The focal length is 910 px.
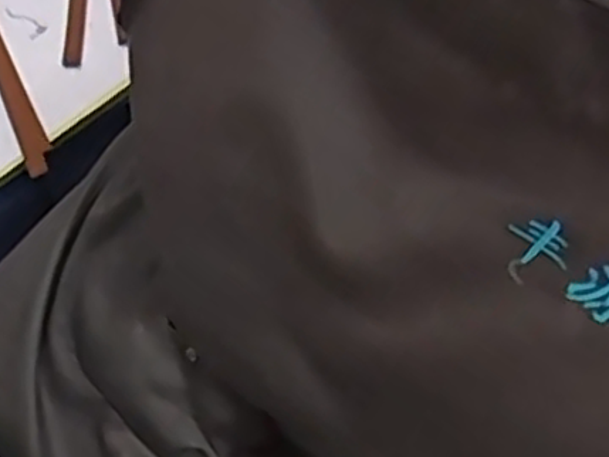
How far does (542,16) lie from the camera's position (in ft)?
0.665

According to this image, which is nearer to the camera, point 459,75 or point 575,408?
point 459,75

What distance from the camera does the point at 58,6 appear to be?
0.797m

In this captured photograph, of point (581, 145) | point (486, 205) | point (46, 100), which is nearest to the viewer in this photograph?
point (581, 145)

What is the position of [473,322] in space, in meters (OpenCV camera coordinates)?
(0.050, 0.029, 0.282)

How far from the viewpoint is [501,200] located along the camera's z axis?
0.253 metres

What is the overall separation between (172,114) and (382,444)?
0.154 metres

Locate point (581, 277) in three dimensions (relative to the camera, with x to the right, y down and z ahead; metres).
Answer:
(0.071, 0.013, 0.246)

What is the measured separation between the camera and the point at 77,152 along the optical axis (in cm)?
80.8

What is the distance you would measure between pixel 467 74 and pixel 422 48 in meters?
0.014

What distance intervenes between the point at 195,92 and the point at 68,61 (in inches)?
19.82

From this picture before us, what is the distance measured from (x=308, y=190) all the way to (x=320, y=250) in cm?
2.5

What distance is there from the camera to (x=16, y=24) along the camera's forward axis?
0.782 meters

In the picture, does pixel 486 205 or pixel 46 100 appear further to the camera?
pixel 46 100

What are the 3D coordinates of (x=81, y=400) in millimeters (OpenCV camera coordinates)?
(-149, 116, 590)

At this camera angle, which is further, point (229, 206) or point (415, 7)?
point (229, 206)

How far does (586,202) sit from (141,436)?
1.419 ft

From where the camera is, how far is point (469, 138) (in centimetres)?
24.8

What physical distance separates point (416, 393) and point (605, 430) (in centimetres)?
7.3

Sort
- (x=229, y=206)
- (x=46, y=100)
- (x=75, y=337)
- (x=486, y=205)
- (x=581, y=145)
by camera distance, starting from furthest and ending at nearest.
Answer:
1. (x=46, y=100)
2. (x=75, y=337)
3. (x=229, y=206)
4. (x=486, y=205)
5. (x=581, y=145)

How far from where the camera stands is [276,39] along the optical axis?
271mm

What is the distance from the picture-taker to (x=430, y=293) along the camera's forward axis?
290 mm

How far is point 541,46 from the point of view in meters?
0.212
